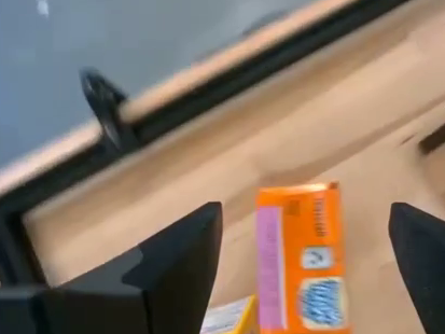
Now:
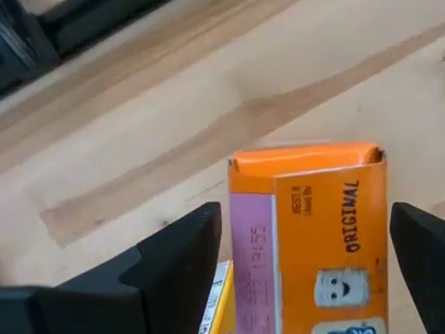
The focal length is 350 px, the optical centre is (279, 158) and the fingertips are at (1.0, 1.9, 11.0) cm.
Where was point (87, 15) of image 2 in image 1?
[158, 121]
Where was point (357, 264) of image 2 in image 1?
[326, 243]
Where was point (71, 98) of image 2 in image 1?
[143, 174]
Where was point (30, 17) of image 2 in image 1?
[125, 122]
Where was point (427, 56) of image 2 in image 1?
[389, 142]
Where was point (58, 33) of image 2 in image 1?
[140, 130]
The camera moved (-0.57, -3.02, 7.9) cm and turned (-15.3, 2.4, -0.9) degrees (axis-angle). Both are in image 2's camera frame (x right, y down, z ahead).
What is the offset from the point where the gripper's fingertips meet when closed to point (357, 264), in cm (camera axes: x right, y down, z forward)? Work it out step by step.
Same point in image 1: (326, 243)
Lens distortion: small
Corrected for the turn = (326, 243) rotated by (15.3, -2.4, 0.9) degrees = (309, 148)
Parallax in y = 148 - 264 = -116 px
Pixels from centre = 148 - 158 = -10 px
Depth = (focal length * move down - pixels from centre * move ahead) / parallax = (350 * (-3.02) - (-10) * 7.9) / (-116) = (-1057 - (-79)) / (-116) = -978 / (-116) = 8.4 cm
Right of the camera = (x - centre x) * depth / focal length = (357 - 279) * 8.4 / 350 = 1.9 cm
Down from the camera = (y - centre y) * depth / focal length = (264 - 158) * 8.4 / 350 = 2.5 cm
From the fingertips = (right, down, depth) - fingertips = (1.9, 2.5, 8.4) - (1.0, 1.9, 11.0) = (0.9, 0.6, -2.6) cm
Between the fingers? maybe
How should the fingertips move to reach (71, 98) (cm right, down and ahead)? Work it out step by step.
Same point in image 1: (143, 174)
Lens distortion: small
Corrected for the turn = (143, 174) rotated by (15.3, -2.4, 0.9) degrees = (123, 76)
Parallax in x = 123 - 71 = 52 px
Pixels from centre = 123 - 279 = -156 px
Depth = (focal length * move right - pixels from centre * move ahead) / parallax = (350 * (-0.57) - (-156) * 7.9) / 52 = (-199.5 - (-1232.4)) / 52 = 1032.9 / 52 = 19.9 cm
Right of the camera = (x - centre x) * depth / focal length = (71 - 279) * 19.9 / 350 = -11.8 cm
Down from the camera = (y - centre y) * depth / focal length = (98 - 158) * 19.9 / 350 = -3.4 cm
From the fingertips = (right, down, depth) - fingertips = (-11.8, -3.4, 19.9) - (1.0, 1.9, 11.0) = (-12.8, -5.3, 8.9) cm
Between the fingers? no
